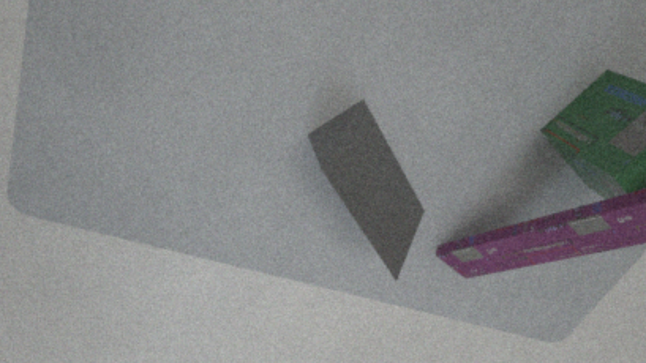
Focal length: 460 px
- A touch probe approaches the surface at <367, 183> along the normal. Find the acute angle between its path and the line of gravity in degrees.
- 51°.
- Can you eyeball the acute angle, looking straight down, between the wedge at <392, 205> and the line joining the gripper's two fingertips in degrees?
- 59°.
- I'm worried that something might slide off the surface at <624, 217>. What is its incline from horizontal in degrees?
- 36°.
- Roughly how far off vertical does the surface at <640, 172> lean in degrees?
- 90°.
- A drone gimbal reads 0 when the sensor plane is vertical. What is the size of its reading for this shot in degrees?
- 62°.
